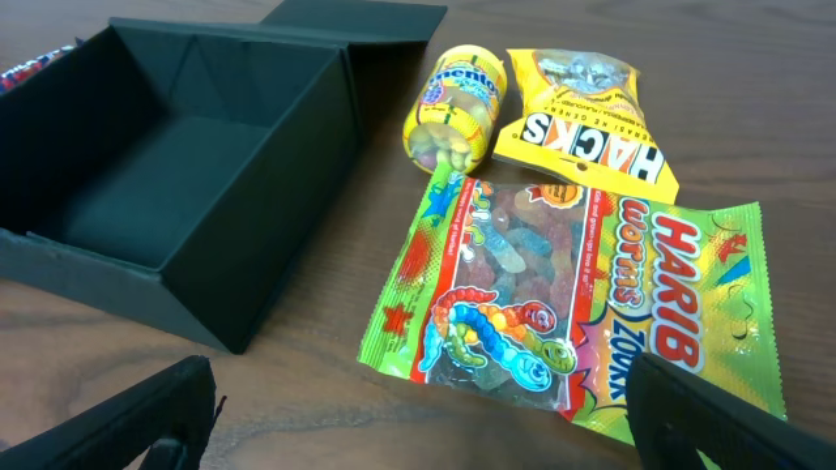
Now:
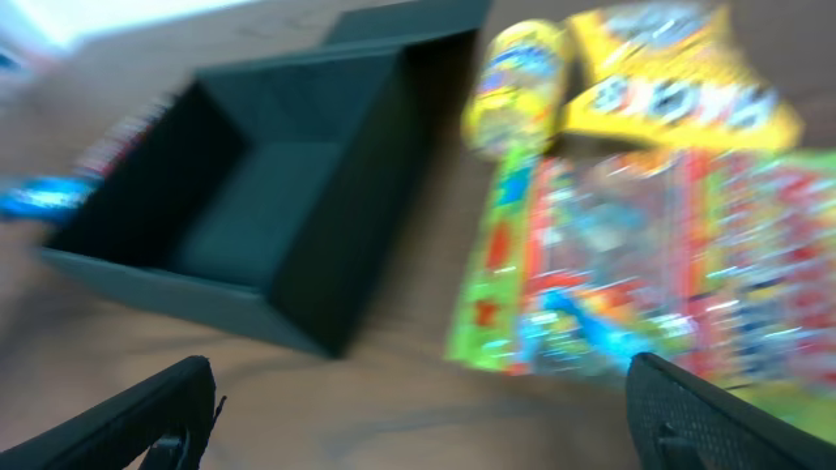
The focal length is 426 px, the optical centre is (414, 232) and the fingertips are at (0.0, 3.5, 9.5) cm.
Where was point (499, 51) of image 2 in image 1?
[441, 68]
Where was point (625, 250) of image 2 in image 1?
[530, 274]
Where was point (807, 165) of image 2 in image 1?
[684, 219]
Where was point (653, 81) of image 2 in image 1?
[572, 125]
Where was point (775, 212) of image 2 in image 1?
[654, 255]
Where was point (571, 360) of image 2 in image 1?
[468, 373]
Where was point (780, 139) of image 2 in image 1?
[663, 195]
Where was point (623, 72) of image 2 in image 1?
[549, 111]
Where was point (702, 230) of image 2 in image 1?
[595, 264]
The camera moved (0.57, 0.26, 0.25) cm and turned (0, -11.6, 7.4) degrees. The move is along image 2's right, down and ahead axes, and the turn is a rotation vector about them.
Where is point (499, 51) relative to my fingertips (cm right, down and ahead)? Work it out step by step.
In image 1: (441, 68)
Lens distortion: small
Corrected for the turn = (441, 68) rotated by (0, 11.6, -7.4) degrees = (507, 55)
Shift in x = 507 - 499 = 8 px, too small to triangulate
Depth by eye ≈ 27.3 cm
Right of the camera = (x - centre x) · depth / focal length = (499 - 414) · 27.3 / 426 = 5.4 cm
Down from the camera = (y - centre y) · depth / focal length = (51 - 232) · 27.3 / 426 = -11.6 cm
From the fingertips = (right, down, depth) - fingertips = (5.4, -11.6, 27.3) - (0.0, 3.5, 9.5) = (5.4, -15.1, 17.8) cm
Between the fingers? no
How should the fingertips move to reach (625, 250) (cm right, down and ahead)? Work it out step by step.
In image 1: (530, 274)
Lens distortion: small
Corrected for the turn = (530, 274) rotated by (0, 11.6, -7.4) degrees = (634, 255)
Shift in x = 634 - 625 = 9 px, too small to triangulate
Depth by eye ≈ 20.4 cm
Right of the camera = (x - centre x) · depth / focal length = (625 - 414) · 20.4 / 426 = 10.1 cm
Down from the camera = (y - centre y) · depth / focal length = (250 - 232) · 20.4 / 426 = 0.9 cm
From the fingertips = (right, down, depth) - fingertips = (10.1, 0.9, 20.4) - (0.0, 3.5, 9.5) = (10.1, -2.6, 10.9) cm
Between the fingers? no
